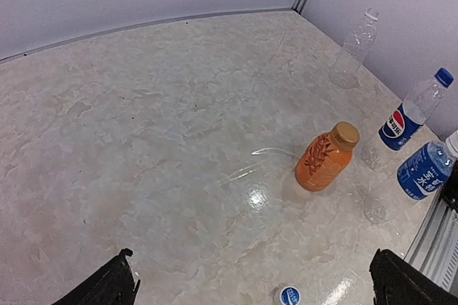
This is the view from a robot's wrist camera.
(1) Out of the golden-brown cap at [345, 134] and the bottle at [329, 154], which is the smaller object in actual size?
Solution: The golden-brown cap
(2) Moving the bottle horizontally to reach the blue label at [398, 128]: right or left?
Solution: Right
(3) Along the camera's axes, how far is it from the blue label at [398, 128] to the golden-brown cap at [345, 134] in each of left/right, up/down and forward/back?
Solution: 13.1 centimetres left, 0.9 centimetres down and 7.9 centimetres back
